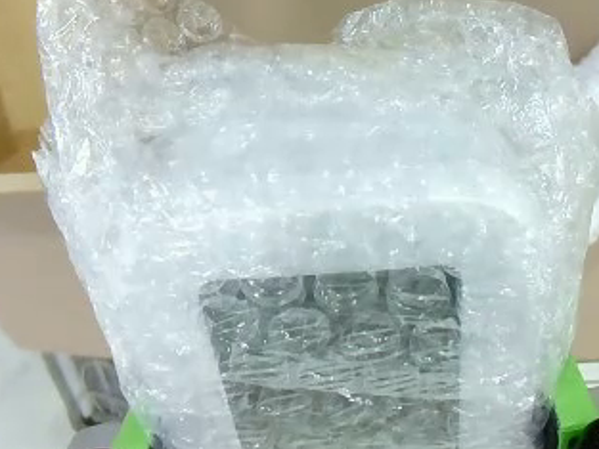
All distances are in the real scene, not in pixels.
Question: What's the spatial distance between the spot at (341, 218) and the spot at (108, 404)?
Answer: 208.3 centimeters

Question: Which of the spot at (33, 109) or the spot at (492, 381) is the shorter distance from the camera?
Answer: The spot at (492, 381)

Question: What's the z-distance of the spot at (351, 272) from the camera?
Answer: 10.1 centimeters

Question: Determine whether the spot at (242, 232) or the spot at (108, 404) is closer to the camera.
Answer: The spot at (242, 232)

